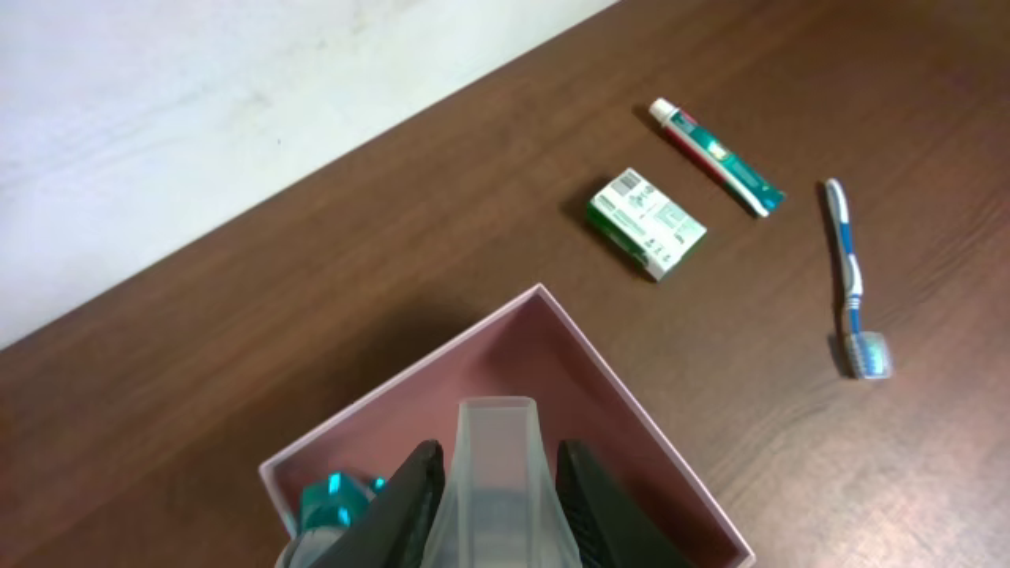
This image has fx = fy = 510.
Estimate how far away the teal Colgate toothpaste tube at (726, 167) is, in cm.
46.5
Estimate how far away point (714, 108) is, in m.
0.512
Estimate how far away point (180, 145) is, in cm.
35.8
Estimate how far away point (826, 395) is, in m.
0.399
